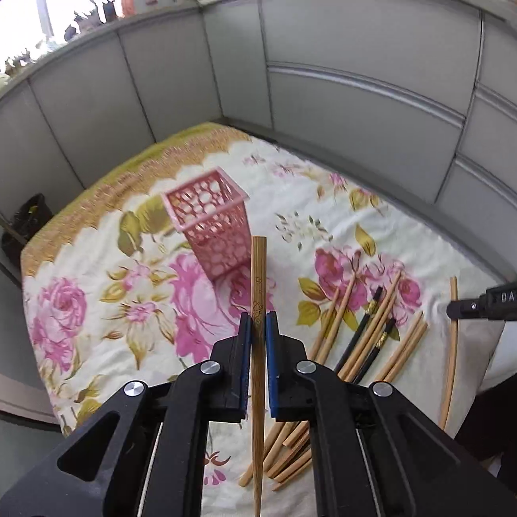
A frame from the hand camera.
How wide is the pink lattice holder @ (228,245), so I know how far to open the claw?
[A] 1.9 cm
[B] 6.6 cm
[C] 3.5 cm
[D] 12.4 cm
[B] 6.6 cm
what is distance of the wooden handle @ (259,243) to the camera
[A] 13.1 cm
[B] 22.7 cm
[A] 13.1 cm
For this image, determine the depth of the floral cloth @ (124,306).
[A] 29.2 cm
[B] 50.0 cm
[A] 29.2 cm
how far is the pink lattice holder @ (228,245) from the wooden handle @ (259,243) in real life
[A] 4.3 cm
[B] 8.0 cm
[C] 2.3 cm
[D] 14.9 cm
[D] 14.9 cm
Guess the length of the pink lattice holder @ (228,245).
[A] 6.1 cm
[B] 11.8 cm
[B] 11.8 cm
